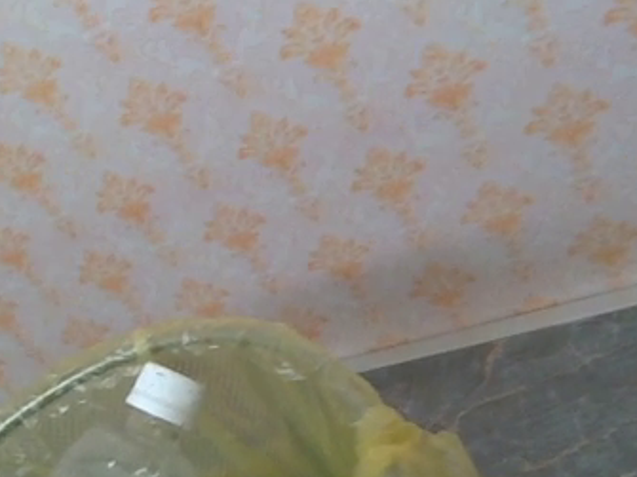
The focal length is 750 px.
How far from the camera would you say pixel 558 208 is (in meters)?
0.59

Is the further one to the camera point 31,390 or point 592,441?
point 592,441

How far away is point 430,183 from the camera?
0.59 m

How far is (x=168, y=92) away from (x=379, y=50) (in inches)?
6.41

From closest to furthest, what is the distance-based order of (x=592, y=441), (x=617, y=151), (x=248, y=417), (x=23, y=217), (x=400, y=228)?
(x=248, y=417), (x=592, y=441), (x=617, y=151), (x=400, y=228), (x=23, y=217)

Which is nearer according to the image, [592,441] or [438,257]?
[592,441]

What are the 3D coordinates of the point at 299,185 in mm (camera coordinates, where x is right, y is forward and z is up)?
(-15, 609, 43)

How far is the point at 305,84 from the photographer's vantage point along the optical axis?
1.811 feet

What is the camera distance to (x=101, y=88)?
0.57 m

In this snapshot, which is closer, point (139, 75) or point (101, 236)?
point (139, 75)

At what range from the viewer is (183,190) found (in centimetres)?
62.7

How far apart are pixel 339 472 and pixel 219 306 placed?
0.37 m

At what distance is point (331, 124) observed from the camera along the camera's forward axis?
1.871ft

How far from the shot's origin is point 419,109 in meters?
0.55

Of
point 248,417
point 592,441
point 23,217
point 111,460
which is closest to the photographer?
point 111,460

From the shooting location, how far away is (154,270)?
0.69 meters

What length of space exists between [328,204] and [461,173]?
0.11 meters

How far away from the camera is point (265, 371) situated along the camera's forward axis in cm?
30.9

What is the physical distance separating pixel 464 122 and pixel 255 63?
0.16 meters

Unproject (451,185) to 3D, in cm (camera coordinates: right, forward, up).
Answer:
(10.6, 59.0, 4.2)

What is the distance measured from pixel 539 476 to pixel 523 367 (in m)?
0.10

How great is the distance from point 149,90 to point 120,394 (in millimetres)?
292

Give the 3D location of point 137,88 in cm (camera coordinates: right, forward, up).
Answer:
(-13.6, 57.1, 11.3)
